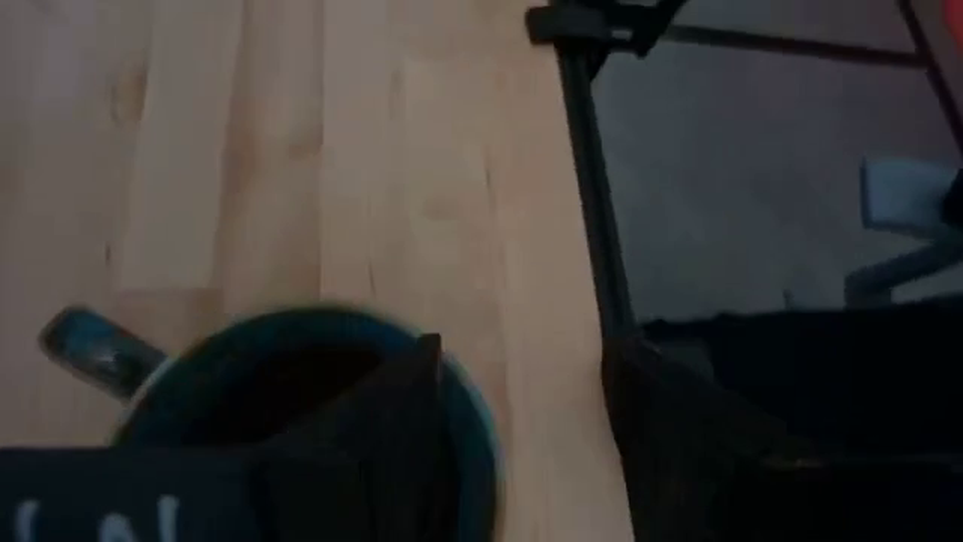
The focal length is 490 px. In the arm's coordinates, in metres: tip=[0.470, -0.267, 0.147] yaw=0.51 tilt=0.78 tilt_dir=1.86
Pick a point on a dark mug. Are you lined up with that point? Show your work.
Dark mug: pixel (203, 384)
Spot straight below the gripper: (443, 429)
Gap right in the image ≈ -0.081 m
Gap up in the image ≈ 0.001 m
Image right, in the arm's axes = (cos(yaw), sin(yaw)) = (cos(0.51), sin(0.51)) = (0.873, 0.488)
Image up, in the arm's axes = (-sin(yaw), cos(yaw)) = (-0.488, 0.873)
Move = gap right · image right + gap up · image up = -0.081 · (0.873, 0.488) + 0.001 · (-0.488, 0.873) = (-0.071, -0.039) m
Target = tip + move = (0.470, -0.267) + (-0.071, -0.039) = (0.399, -0.306) m
Distance to move = √((-0.071)² + (-0.039)²) = 0.081 m
Lined up (within 0.02 m)? 0.081 ≥ 0.02, so no
